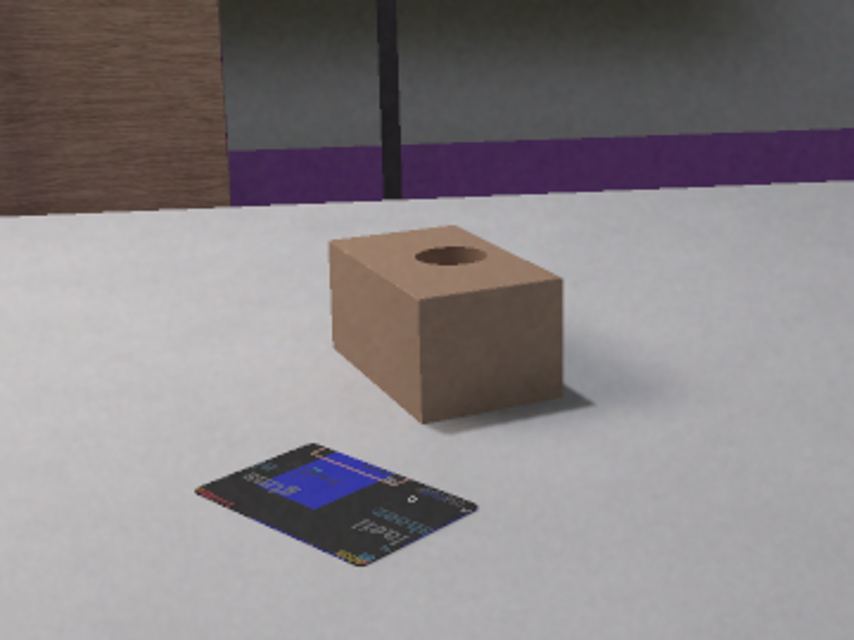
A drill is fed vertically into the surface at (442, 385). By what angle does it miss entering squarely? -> 90 degrees
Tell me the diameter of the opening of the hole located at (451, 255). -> 3.1 cm
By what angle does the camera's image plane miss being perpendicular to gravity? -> 73 degrees
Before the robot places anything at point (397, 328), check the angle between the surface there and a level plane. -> 90 degrees
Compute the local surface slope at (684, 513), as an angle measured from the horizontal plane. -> 0 degrees
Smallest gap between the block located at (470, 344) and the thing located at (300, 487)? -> 3.9 cm
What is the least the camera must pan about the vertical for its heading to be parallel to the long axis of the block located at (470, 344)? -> 22 degrees
